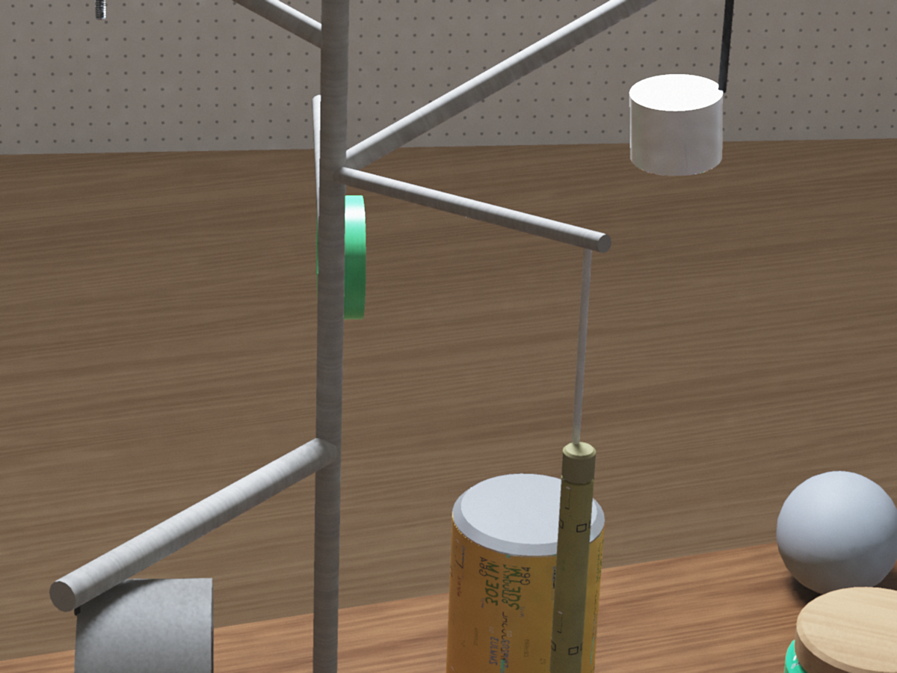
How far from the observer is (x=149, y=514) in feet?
9.526

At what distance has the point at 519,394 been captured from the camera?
317.1cm

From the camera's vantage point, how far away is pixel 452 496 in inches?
116.48

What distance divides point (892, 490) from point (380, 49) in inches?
43.28

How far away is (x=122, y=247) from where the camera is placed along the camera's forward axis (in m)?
3.490

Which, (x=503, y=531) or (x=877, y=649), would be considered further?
(x=503, y=531)

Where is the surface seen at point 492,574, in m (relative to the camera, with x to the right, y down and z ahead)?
(0.021, 0.114, 1.290)

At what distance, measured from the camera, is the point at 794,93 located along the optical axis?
3846mm

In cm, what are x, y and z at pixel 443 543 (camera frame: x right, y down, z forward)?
(-0.5, 21.9, 287.1)

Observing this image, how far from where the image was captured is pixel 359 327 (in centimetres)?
331.1

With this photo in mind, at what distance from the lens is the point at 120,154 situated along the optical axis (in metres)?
3.753

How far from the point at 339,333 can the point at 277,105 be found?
8.884ft

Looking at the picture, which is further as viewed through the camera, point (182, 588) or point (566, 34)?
point (566, 34)

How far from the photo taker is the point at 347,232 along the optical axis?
1.166 m

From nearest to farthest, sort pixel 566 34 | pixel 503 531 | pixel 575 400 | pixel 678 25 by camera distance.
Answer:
pixel 575 400
pixel 566 34
pixel 503 531
pixel 678 25

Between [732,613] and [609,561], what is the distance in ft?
4.652

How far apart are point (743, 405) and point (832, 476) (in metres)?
1.735
